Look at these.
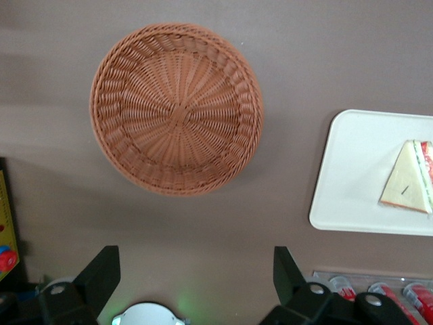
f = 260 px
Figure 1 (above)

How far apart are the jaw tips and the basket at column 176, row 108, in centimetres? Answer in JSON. {"result_cm": 35.9}
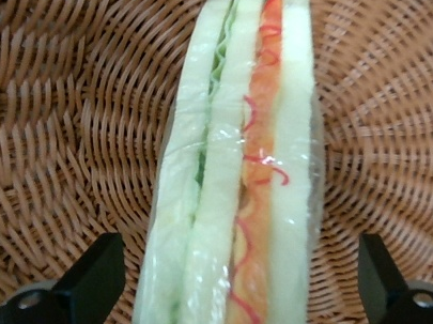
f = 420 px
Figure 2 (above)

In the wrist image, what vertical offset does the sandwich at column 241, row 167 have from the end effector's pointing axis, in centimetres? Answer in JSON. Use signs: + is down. {"down_cm": -3.8}
